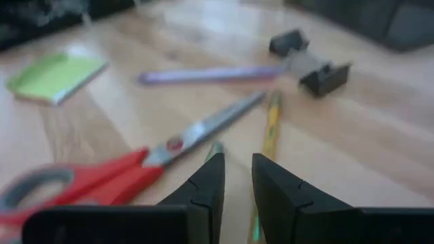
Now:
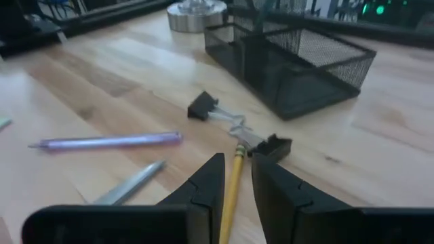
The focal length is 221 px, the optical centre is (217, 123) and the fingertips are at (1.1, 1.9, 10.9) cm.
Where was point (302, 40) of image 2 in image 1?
out of view
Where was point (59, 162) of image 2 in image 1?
[159, 93]
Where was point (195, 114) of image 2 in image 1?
[276, 47]
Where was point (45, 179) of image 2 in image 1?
[150, 106]
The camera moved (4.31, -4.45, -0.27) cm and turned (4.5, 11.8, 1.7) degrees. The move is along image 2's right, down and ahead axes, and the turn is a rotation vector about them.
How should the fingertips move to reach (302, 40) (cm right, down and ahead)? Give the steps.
Same point in image 1: out of view, so can't triangulate
Depth by eye ≈ 29.7 cm
Right of the camera = (x − centre x) × depth / focal length = (302 − 217) × 29.7 / 221 = 11.4 cm
Down from the camera = (y − centre y) × depth / focal length = (40 − 123) × 29.7 / 221 = -11.2 cm
Offset = (right, down, depth) − fingertips = (11.4, -11.2, 29.7) − (1.1, 1.9, 10.9) = (10.3, -13.1, 18.8) cm
Between the fingers? no
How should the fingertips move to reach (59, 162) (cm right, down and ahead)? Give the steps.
Same point in image 1: (159, 93)
Lens distortion: small
Corrected for the turn = (159, 93) rotated by (-4.5, -11.8, -1.7) degrees = (107, 111)
Shift in y = 111 − 162 = -51 px
Pixels from centre = 111 − 123 = -12 px
Depth = (focal length × move down − pixels from centre × move ahead) / shift = (221 × (-4.45) − (-12) × (-0.27)) / (-51) = (-983.45 − 3.24) / (-51) = -986.69 / (-51) = 19.3 cm
Right of the camera ≈ -14.0 cm
Down from the camera ≈ 3.4 cm
Offset = (right, down, depth) − fingertips = (-14.0, 3.4, 19.3) − (1.1, 1.9, 10.9) = (-15.1, 1.5, 8.4) cm
Between the fingers? no
